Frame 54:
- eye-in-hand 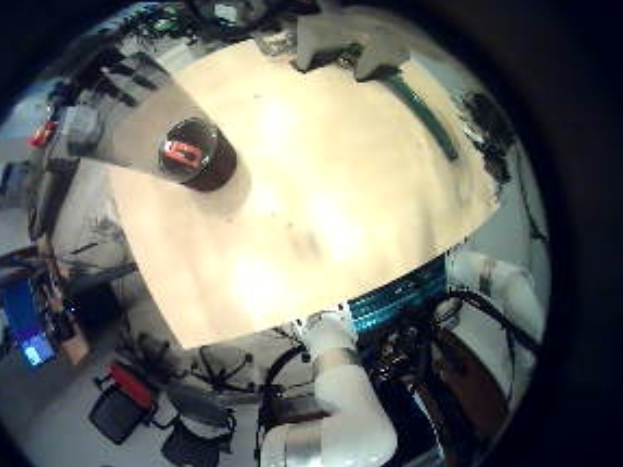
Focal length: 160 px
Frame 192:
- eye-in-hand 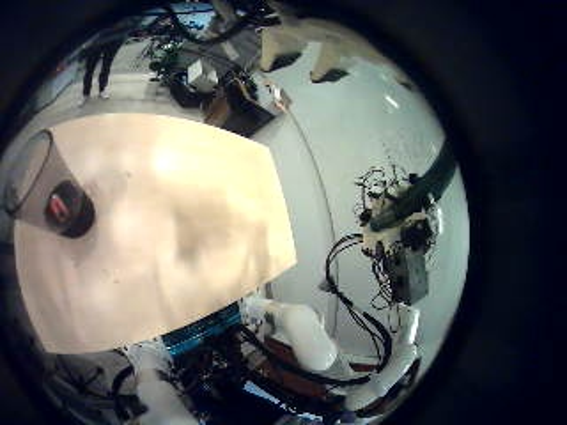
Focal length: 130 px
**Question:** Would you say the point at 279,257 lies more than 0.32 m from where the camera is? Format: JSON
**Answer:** {"result": true}

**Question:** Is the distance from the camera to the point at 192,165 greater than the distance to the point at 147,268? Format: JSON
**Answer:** {"result": true}

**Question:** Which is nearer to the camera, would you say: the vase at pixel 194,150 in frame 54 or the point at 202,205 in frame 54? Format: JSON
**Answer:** {"result": "vase at pixel 194,150 in frame 54"}

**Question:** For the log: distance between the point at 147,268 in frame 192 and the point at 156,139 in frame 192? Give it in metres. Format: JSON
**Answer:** {"result_m": 0.423}

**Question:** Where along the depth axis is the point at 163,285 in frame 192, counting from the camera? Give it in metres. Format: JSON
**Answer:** {"result_m": 0.329}

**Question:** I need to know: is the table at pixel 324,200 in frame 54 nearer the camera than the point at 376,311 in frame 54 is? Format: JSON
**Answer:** {"result": true}

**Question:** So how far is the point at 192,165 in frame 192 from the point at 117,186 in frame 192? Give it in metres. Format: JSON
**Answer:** {"result_m": 0.254}

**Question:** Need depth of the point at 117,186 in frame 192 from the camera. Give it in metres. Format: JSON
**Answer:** {"result_m": 0.279}

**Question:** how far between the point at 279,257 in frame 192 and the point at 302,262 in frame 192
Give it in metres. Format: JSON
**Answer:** {"result_m": 0.682}

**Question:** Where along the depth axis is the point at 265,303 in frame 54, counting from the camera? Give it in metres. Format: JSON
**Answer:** {"result_m": 0.300}

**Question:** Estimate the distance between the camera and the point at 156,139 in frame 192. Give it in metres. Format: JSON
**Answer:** {"result_m": 0.352}

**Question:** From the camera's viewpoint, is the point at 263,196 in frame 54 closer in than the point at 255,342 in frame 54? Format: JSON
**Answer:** {"result": true}

